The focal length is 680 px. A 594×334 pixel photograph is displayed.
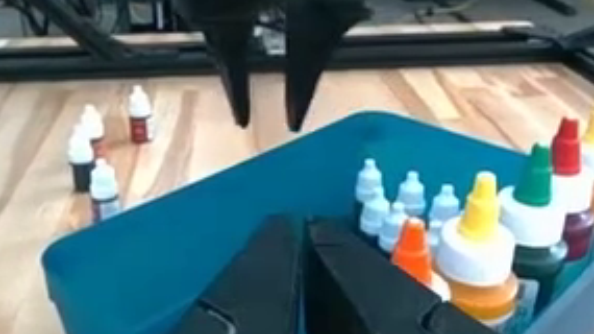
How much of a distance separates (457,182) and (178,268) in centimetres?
18.3

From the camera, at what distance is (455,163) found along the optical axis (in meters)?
0.429

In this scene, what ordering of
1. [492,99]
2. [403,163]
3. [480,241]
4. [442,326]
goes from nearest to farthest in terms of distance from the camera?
[442,326] < [480,241] < [403,163] < [492,99]

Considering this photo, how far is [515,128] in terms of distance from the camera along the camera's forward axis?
0.599 meters

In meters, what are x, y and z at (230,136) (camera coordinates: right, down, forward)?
(-0.060, -0.027, 0.598)

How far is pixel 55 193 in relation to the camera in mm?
498

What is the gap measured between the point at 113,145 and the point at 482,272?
1.331ft

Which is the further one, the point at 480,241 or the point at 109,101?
the point at 109,101

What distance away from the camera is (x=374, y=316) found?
0.074 meters

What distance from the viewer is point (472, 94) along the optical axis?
688 millimetres

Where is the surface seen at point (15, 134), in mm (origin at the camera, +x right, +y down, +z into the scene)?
(-265, -30, 620)

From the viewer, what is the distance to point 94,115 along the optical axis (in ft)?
1.718

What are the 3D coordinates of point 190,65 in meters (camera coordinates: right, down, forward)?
(-0.124, -0.117, 0.774)

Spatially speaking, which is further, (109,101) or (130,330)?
(109,101)

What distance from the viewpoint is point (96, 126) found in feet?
1.709

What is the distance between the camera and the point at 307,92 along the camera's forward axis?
0.366 m

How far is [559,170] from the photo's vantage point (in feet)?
0.964

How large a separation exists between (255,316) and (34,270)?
1.196ft

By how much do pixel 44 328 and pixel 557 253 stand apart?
251 mm

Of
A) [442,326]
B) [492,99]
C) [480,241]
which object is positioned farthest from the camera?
[492,99]

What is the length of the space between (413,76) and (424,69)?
23 mm

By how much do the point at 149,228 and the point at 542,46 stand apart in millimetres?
601
